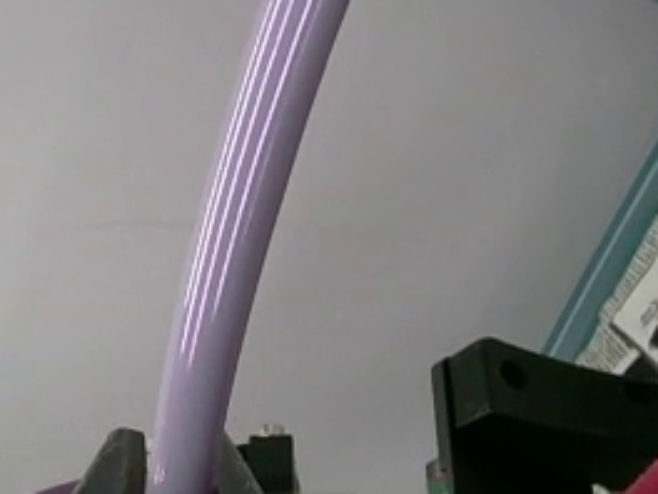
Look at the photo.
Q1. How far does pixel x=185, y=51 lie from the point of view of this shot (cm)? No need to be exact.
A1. 64 cm.

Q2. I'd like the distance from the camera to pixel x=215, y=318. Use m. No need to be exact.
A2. 0.09 m.

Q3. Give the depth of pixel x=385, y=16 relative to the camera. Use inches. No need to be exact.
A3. 26 in.

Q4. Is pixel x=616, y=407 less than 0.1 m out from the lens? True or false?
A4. False.

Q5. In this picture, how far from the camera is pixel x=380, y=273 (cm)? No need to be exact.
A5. 73 cm.

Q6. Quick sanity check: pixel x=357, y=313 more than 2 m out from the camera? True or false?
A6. False.

